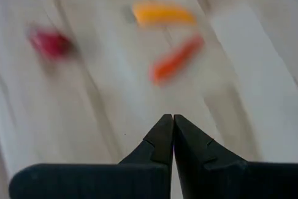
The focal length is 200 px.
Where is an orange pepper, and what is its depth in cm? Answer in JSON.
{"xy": [163, 13], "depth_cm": 18.5}
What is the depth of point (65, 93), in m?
0.181
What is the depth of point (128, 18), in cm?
19.3
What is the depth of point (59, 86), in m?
0.183
